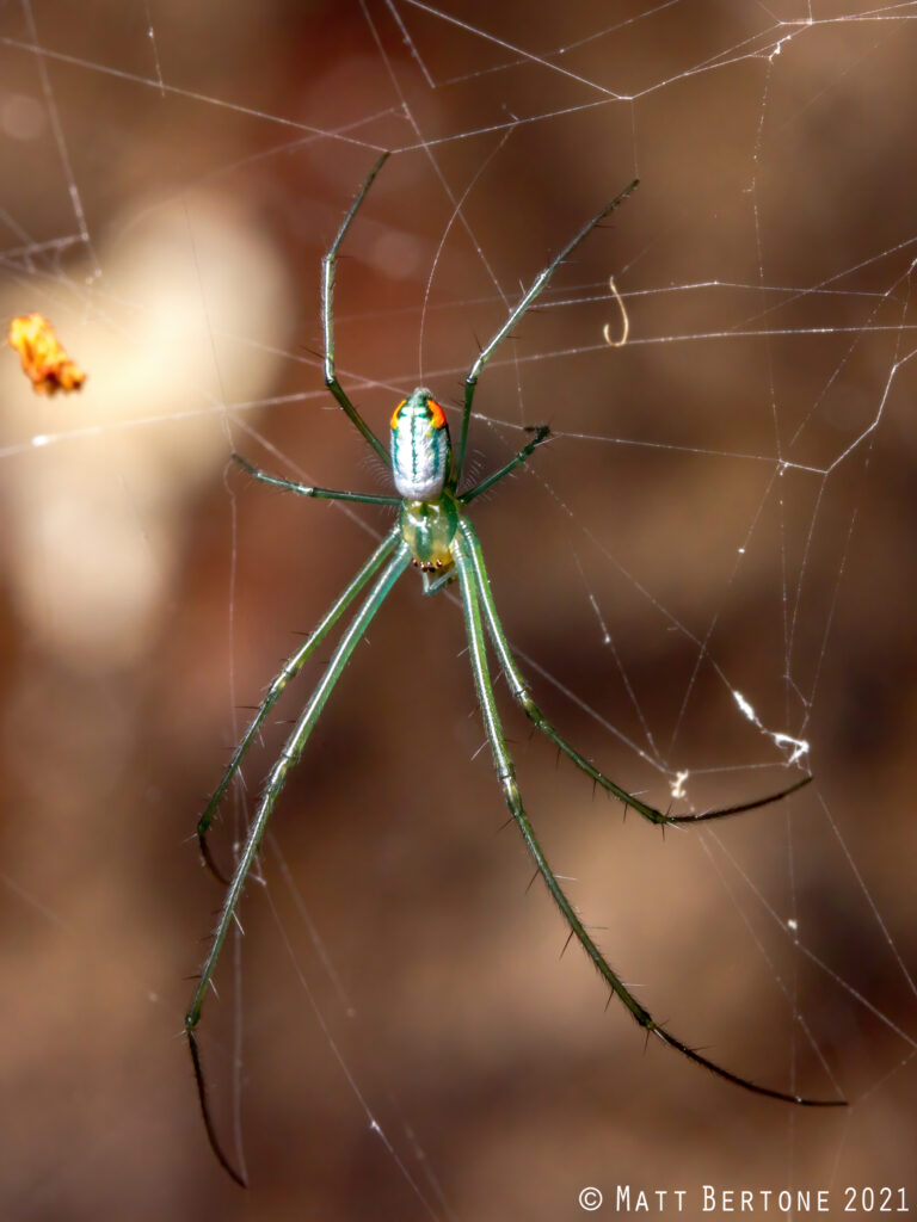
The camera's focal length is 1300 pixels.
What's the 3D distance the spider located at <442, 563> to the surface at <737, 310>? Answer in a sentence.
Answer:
The direct distance between the spider located at <442, 563> and the surface at <737, 310> works out to 0.017 m.
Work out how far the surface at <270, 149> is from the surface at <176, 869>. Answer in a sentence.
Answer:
Measured in 3D, the distance from the surface at <270, 149> to the surface at <176, 869> is 0.030 m.
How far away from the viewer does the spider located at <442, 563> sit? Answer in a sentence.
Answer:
The spider located at <442, 563> appears at a camera distance of 0.039 m.
